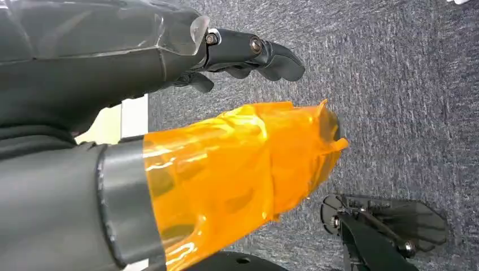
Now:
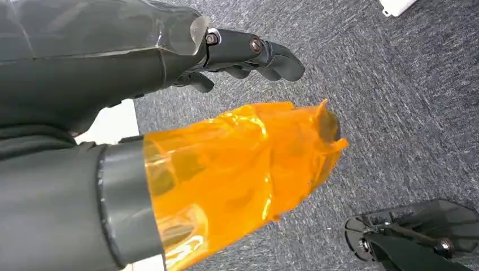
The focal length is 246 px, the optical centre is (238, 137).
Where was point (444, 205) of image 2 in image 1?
[420, 207]
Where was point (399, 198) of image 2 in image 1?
[382, 190]
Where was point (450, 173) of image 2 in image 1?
[439, 181]
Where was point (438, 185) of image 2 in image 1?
[422, 189]
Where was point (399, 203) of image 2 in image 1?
[380, 195]
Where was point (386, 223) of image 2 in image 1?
[362, 209]
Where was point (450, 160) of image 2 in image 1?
[444, 170]
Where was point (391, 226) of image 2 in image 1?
[365, 213]
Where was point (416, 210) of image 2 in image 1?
[393, 205]
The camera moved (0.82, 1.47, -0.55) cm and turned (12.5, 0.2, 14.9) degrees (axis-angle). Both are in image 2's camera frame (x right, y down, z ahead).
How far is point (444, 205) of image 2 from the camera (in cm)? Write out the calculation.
Match in image 1: (420, 207)
Lens distortion: small
With the camera's turn undone = (420, 207) rotated by (-12.5, -0.2, -14.9) degrees = (451, 214)
Parallax in y = 214 - 205 = 9 px, too small to triangulate
Depth by eye ≈ 42.5 cm
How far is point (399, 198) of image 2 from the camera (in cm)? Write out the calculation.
Match in image 1: (382, 190)
Lens distortion: small
With the camera's turn undone = (382, 190) rotated by (-12.5, -0.2, -14.9) degrees = (405, 207)
Parallax in y = 207 - 198 = 9 px, too small to triangulate
Depth by eye ≈ 47.3 cm
